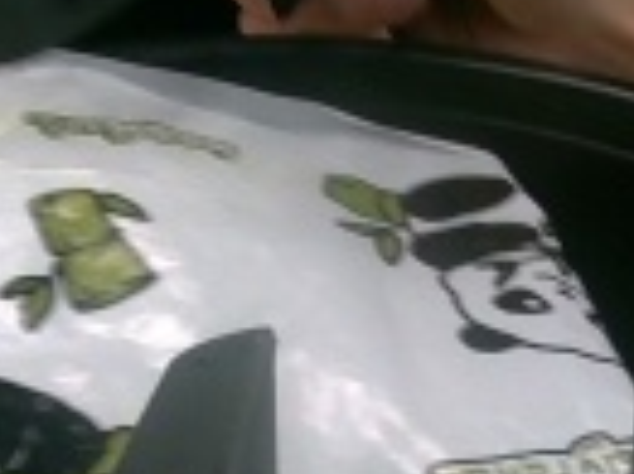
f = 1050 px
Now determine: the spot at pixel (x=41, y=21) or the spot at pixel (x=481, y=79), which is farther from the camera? spot at pixel (x=481, y=79)
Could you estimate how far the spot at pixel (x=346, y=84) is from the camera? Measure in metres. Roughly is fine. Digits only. 0.27
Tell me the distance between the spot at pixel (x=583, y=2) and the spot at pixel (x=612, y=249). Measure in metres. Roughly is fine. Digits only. 0.07
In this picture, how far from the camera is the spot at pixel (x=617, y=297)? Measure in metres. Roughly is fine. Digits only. 0.26
